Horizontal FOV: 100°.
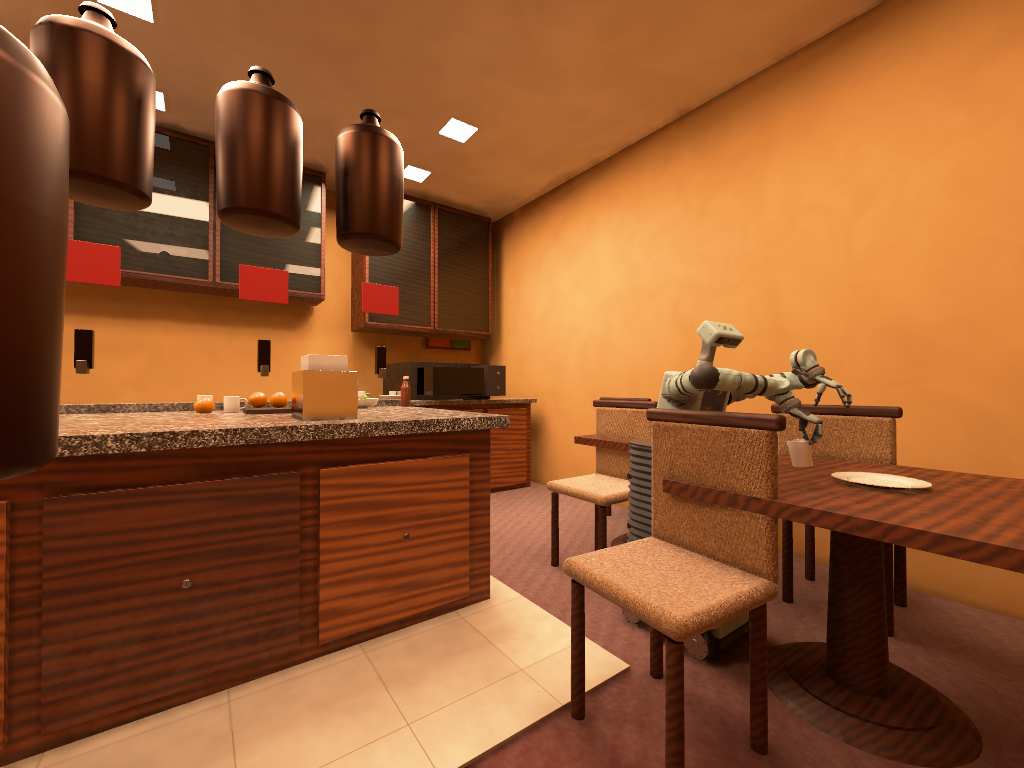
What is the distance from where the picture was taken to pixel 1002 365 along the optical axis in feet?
6.667

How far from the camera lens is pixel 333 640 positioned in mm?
1684

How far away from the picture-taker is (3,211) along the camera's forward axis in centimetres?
56.5

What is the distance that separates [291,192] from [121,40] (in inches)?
30.32

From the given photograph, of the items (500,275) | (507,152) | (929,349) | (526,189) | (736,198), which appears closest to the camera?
(929,349)

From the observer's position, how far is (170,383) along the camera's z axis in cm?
388.0

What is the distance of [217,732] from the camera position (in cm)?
131.5

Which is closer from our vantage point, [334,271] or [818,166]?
[818,166]

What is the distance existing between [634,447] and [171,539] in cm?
179.5

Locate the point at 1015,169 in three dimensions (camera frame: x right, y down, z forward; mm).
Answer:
(2363, -1007, 2004)

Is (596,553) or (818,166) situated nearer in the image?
(596,553)

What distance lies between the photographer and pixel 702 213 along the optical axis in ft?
10.692

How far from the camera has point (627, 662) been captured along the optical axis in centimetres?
167.7

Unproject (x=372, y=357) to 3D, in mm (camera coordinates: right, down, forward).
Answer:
(-1621, -308, 4959)

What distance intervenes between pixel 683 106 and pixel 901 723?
3.750 metres

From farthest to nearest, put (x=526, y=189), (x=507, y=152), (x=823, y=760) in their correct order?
(x=526, y=189)
(x=507, y=152)
(x=823, y=760)

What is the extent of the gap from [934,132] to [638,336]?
2.067m

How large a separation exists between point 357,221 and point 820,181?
9.132ft

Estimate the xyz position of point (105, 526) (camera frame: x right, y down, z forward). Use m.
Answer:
(-1.239, 0.434, 1.301)

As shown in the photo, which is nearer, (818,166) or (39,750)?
(39,750)

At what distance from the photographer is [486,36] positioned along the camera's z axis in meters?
2.638

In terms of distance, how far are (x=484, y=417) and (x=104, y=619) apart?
1.452m

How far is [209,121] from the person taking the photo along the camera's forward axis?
3484mm
